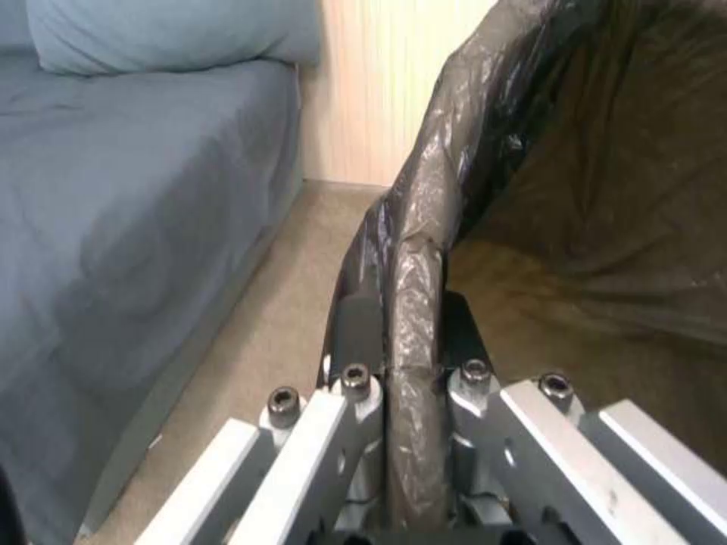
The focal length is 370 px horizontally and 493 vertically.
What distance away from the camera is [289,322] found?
0.76m

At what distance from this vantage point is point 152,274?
505 mm

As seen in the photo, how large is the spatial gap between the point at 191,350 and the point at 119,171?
24.3 cm

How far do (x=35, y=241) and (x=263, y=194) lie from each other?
0.38 m

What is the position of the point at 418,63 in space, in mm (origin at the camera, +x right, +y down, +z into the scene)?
(124, -363, 844)

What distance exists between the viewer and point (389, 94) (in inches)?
35.38

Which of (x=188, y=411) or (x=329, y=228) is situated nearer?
(x=188, y=411)

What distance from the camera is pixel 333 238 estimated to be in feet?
3.02

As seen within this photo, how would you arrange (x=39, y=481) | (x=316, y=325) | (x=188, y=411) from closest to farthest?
1. (x=39, y=481)
2. (x=188, y=411)
3. (x=316, y=325)

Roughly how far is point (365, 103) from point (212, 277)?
50.7 cm

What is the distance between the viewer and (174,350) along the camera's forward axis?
21.93 inches

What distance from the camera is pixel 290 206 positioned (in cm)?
94.3

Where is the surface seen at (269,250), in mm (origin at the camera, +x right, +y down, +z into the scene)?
(-223, -51, 901)

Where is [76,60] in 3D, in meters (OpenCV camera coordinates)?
(-0.615, -0.352, 0.796)

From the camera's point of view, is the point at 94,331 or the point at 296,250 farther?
the point at 296,250

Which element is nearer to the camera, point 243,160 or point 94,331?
point 94,331

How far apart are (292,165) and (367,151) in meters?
0.21

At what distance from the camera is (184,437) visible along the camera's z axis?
62.2 cm

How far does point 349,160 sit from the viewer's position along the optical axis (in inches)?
40.05

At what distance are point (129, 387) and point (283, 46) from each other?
59.0 centimetres

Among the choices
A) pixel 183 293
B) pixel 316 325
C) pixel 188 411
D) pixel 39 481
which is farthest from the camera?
pixel 316 325

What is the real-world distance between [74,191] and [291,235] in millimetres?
486

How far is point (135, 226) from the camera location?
48.2cm
